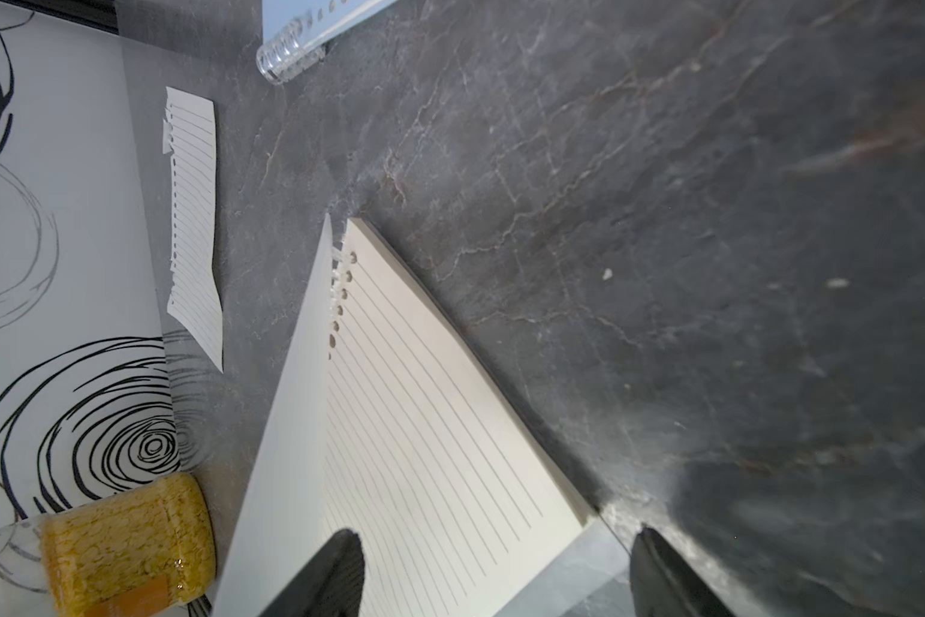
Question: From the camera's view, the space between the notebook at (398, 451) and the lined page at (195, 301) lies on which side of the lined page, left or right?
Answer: right

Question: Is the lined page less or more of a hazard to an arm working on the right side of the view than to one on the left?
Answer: less

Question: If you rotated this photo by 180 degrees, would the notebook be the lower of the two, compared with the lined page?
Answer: no

